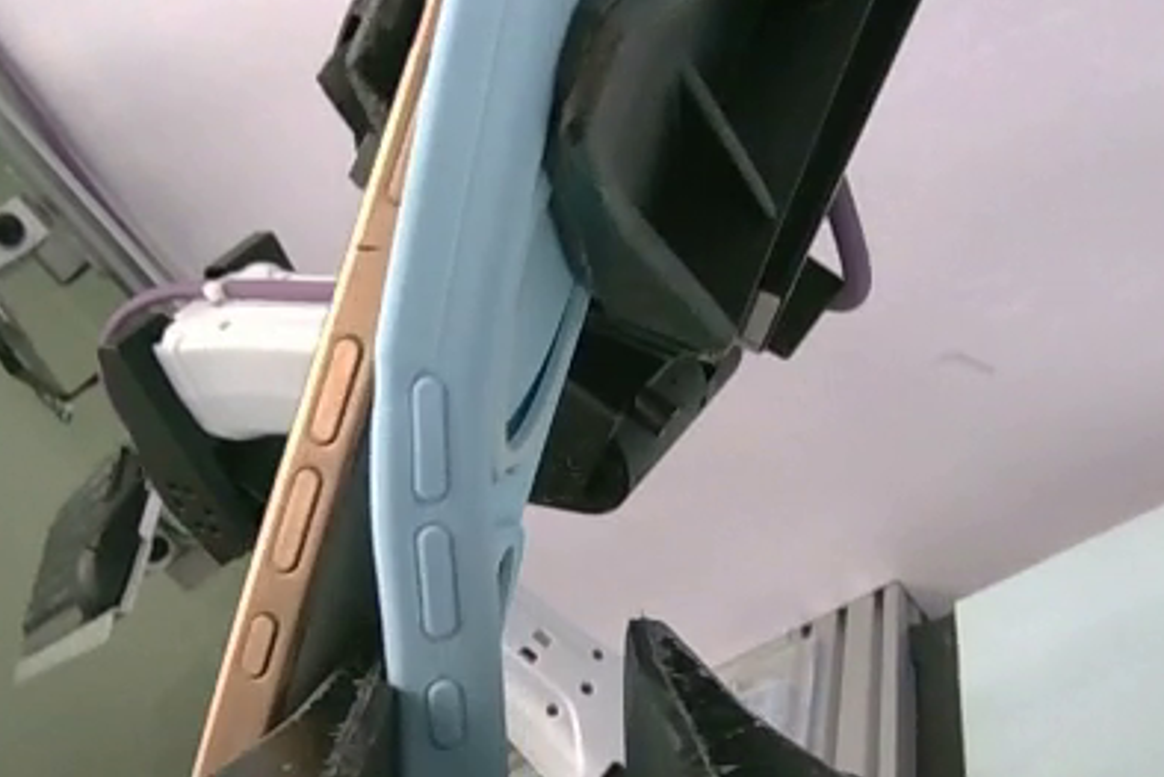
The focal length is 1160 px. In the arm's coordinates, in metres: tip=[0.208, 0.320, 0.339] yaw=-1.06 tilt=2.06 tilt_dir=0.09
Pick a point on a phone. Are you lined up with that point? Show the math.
Phone: pixel (308, 598)
Going straight down, the gripper lands: below the picture
Error right in the picture ~ -0.009 m
Error up in the picture ~ -0.026 m (measured parallel to the ground, though from here the point appears above the landing spot)
Picture right, in the arm's axes = (cos(yaw), sin(yaw)) = (cos(-1.06), sin(-1.06)) = (0.489, -0.872)
Picture up, in the arm's axes = (-sin(yaw), cos(yaw)) = (0.872, 0.489)
Move = error right * picture right + error up * picture up = -0.009 * (0.489, -0.872) + (-0.026) * (0.872, 0.489) = (-0.027, -0.005) m
Goal = tip + move = (0.208, 0.320) + (-0.027, -0.005) = (0.181, 0.315) m
Length of the move = sqrt((-0.027)**2 + (-0.005)**2) = 0.027 m
Lined up (within 0.02 m)? 0.027 >= 0.02, so no
